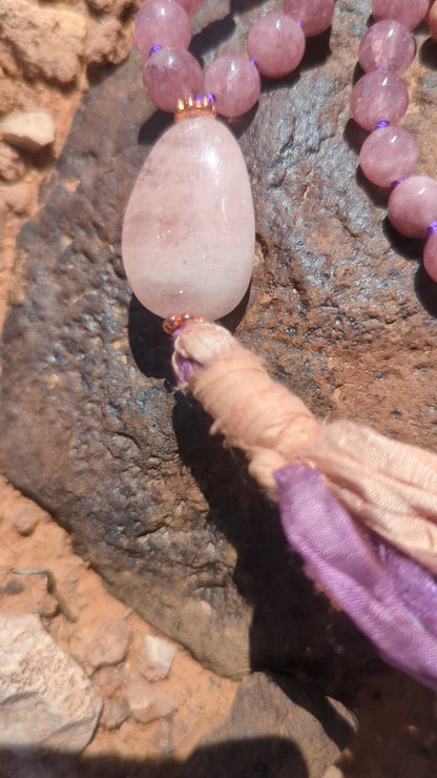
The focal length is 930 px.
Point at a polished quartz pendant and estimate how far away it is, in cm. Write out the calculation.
Position in the image: (191, 223)
Edge pixels: (183, 311), (200, 116)
Span in the image = sqrt((200 - 183)**2 + (311 - 116)**2) = 196 px
Physical span ~ 2.4 cm
Distance from the camera = focal length * physical span / span in the image = 930 * 2.4 / 196 = 11.4 cm
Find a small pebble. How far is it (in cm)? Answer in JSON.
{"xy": [148, 700], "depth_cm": 12.6}
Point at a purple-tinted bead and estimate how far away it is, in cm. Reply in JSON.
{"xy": [275, 44], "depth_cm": 12.2}
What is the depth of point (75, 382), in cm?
12.4
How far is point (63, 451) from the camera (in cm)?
12.4
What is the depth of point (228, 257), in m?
0.11
